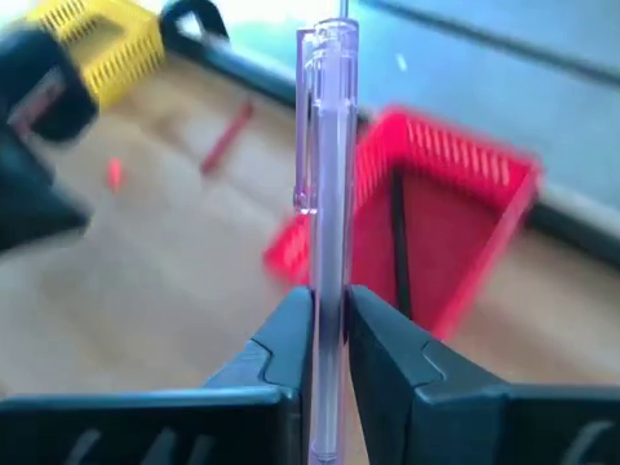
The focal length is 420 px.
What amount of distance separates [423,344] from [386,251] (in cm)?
23.6

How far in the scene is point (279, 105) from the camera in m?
0.399

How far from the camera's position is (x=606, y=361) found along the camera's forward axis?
0.847 feet

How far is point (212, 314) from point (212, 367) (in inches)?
1.49

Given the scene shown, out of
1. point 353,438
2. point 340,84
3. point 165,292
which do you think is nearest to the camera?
point 340,84

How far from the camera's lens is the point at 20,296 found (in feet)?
1.061

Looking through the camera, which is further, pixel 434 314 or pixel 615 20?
pixel 615 20

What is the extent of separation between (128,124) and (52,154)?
8.0 centimetres

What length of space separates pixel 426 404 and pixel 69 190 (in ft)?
1.322

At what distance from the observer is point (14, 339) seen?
305mm

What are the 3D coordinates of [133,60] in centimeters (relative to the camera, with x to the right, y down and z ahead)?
(-18.0, -17.6, 41.7)

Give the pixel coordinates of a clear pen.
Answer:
[323, 168]

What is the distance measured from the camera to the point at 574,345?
0.265 m

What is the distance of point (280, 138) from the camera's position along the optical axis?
0.378 metres

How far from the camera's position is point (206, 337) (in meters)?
0.291

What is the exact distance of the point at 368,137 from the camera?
29.4cm

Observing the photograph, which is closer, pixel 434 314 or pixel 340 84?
pixel 340 84

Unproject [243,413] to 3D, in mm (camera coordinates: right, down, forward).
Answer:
(-6, 15, 35)
